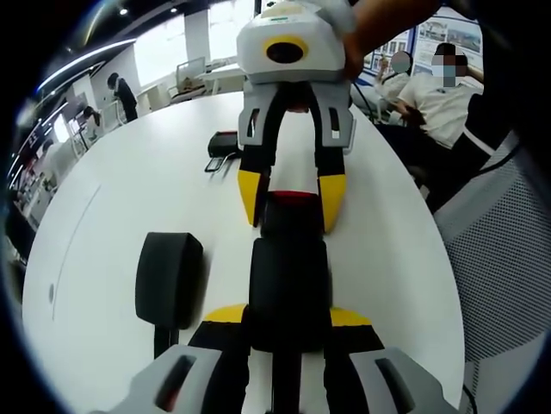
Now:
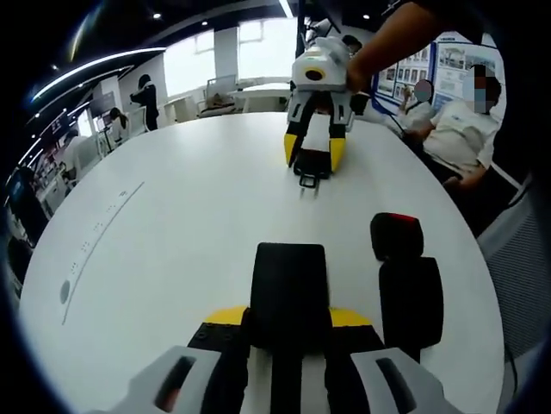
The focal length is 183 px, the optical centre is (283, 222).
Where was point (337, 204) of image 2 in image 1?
hidden
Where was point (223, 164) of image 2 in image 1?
[157, 157]
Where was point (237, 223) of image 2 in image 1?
[150, 213]
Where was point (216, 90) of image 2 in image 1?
[186, 75]
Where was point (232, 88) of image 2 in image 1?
[201, 71]
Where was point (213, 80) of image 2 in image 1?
[183, 65]
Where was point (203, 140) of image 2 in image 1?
[151, 133]
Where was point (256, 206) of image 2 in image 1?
[168, 195]
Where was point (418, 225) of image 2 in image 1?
[313, 200]
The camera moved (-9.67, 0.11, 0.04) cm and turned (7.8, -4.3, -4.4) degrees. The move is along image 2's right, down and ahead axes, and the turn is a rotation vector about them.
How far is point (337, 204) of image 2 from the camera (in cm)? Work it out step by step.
In image 1: hidden, so can't triangulate
Depth: about 20.8 cm
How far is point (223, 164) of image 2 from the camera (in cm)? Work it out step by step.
In image 1: (157, 157)
Lens distortion: too large to triangulate
Depth: about 28.3 cm
